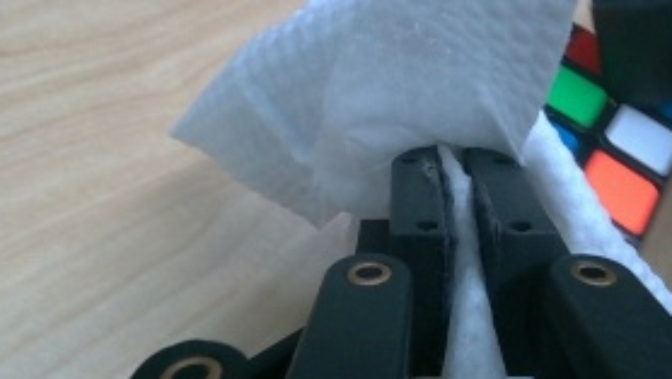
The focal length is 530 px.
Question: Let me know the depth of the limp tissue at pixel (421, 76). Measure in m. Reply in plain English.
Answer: Along the camera's viewing axis, the limp tissue at pixel (421, 76) is 0.082 m out.

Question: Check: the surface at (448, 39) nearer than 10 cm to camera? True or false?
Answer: true

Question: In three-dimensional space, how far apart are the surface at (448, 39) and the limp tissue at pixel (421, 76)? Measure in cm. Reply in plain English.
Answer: The distance separating the surface at (448, 39) and the limp tissue at pixel (421, 76) is roughly 0.7 cm.

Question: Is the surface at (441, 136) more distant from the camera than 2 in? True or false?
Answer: true

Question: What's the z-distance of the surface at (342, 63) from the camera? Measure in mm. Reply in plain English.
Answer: Looking through the camera, the surface at (342, 63) is about 86 mm away.

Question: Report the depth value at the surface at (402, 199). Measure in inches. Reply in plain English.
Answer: The camera sees the surface at (402, 199) at a depth of 3.1 in.

